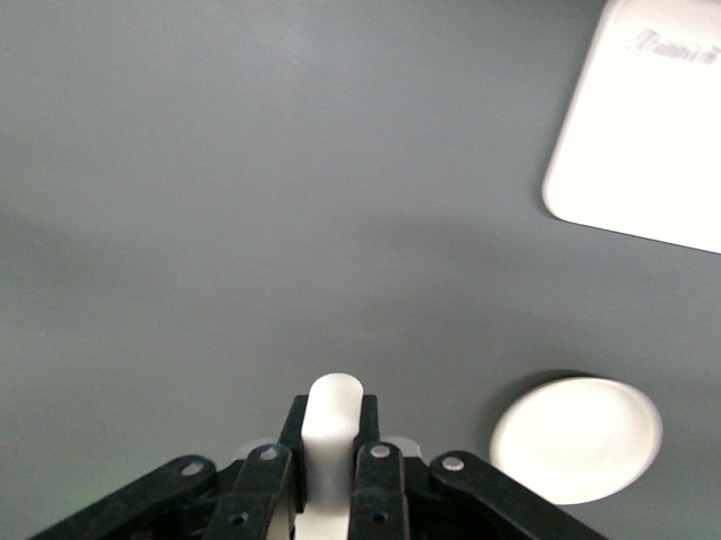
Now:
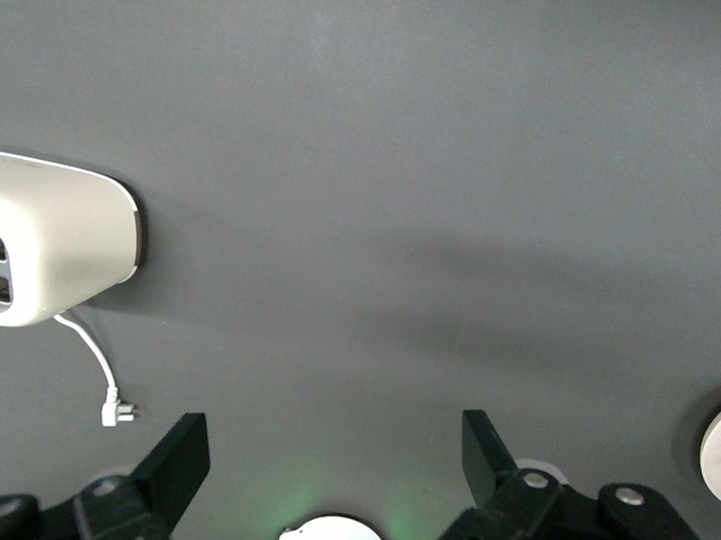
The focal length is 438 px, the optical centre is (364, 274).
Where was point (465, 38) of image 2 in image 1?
[235, 28]
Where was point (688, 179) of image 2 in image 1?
[467, 182]
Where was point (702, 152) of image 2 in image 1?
[476, 156]
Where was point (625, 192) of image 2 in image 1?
[409, 193]
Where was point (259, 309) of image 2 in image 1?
[55, 305]
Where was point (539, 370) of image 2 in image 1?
[344, 369]
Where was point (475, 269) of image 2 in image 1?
[271, 267]
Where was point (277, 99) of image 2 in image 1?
[44, 81]
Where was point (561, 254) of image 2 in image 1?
[353, 254]
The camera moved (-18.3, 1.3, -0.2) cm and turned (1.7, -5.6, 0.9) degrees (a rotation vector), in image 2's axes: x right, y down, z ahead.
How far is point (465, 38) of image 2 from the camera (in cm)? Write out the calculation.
In image 1: (235, 28)
Lens distortion: small
With the camera's turn undone = (235, 28) rotated by (-1.7, 5.6, -0.9) degrees = (278, 52)
Shift in x = 278 − 465 = -187 px
Pixels from centre = 278 − 364 = -86 px
Depth = (focal length × move right − pixels from centre × move ahead) ÷ shift = (438 × (-18.3) − (-86) × (-0.2)) ÷ (-187) = (-8015.4 − 17.2) ÷ (-187) = -8032.6 ÷ (-187) = 43.0 cm
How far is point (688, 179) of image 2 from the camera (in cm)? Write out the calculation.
In image 1: (467, 182)
Lens distortion: small
With the camera's turn undone = (467, 182) rotated by (-1.7, 5.6, -0.9) degrees = (511, 191)
Shift in x = 511 − 688 = -177 px
Pixels from centre = 511 − 364 = 147 px
Depth = (focal length × move right − pixels from centre × move ahead) ÷ shift = (438 × (-18.3) − 147 × (-0.2)) ÷ (-177) = (-8015.4 − (-29.4)) ÷ (-177) = -7986 ÷ (-177) = 45.1 cm
